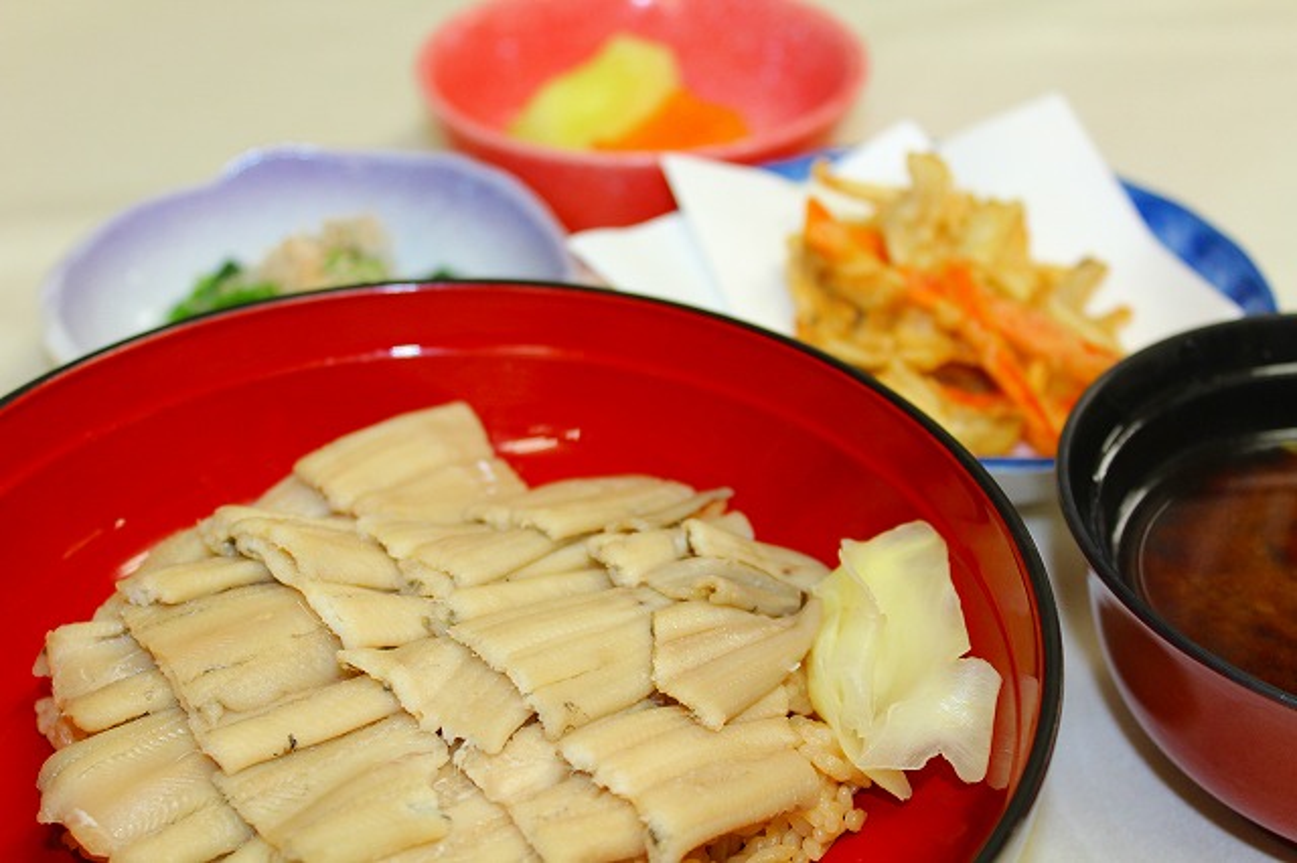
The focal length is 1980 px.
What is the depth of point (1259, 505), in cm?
39.4
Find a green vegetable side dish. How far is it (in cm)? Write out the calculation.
Location: (298, 268)
Endpoints: (169, 310), (450, 270)
Apparent size = sqrt((450 - 169)**2 + (310 - 270)**2) = 284 px
True size ~ 7.3 cm
Depth = focal length * true size / apparent size = 1980 * 7.3 / 284 = 50.9 cm
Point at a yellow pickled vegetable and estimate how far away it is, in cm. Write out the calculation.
Location: (600, 96)
Endpoints: (515, 136), (673, 57)
Apparent size = sqrt((673 - 515)**2 + (136 - 57)**2) = 177 px
True size ~ 5.1 cm
Depth = focal length * true size / apparent size = 1980 * 5.1 / 177 = 57.1 cm
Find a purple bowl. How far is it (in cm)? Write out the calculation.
Location: (282, 207)
Endpoints: (47, 280), (533, 195)
Apparent size = sqrt((533 - 47)**2 + (280 - 195)**2) = 493 px
True size ~ 13.1 cm
Depth = focal length * true size / apparent size = 1980 * 13.1 / 493 = 52.6 cm
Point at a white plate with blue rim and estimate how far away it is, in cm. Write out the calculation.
Location: (1174, 240)
Endpoints: (765, 167), (1255, 264)
Apparent size = sqrt((1255 - 765)**2 + (264 - 167)**2) = 500 px
True size ~ 12.4 cm
Depth = focal length * true size / apparent size = 1980 * 12.4 / 500 = 49.1 cm
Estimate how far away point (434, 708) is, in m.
0.345
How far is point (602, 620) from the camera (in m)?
0.358
